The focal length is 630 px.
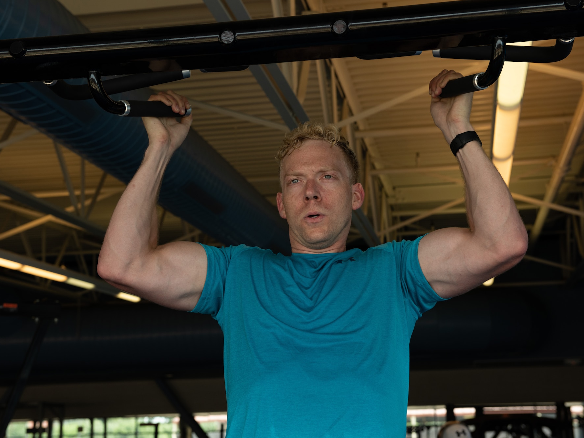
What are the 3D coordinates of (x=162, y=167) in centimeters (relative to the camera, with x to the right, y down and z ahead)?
(-35, -14, 171)

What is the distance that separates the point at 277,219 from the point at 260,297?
17.5ft

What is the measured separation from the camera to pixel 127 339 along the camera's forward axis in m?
10.6

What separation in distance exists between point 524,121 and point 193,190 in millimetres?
4032

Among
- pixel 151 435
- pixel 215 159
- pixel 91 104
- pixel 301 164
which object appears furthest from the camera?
pixel 151 435

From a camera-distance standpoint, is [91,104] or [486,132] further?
[486,132]

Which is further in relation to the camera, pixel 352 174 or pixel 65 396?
pixel 65 396

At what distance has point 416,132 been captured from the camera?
7.08 meters

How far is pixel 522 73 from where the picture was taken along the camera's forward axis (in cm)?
375

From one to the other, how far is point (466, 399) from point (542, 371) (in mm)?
1653

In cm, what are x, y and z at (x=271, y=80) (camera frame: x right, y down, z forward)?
(-14, -93, 423)

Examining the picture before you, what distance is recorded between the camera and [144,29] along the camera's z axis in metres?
1.26

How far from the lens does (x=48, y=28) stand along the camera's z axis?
303cm

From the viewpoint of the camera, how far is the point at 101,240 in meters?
11.5

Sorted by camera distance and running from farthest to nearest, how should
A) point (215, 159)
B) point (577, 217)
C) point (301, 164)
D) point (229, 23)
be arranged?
point (577, 217)
point (215, 159)
point (301, 164)
point (229, 23)

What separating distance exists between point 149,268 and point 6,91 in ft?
6.69

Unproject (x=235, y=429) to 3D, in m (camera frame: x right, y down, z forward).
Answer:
(-0.13, 0.50, 1.50)

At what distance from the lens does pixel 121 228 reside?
1641 mm

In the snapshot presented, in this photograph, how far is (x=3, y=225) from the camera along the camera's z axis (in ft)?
32.3

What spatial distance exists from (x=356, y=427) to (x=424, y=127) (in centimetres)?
599

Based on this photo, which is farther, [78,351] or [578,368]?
[578,368]

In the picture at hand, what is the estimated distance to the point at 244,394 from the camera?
5.02 ft

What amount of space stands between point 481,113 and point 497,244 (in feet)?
19.6
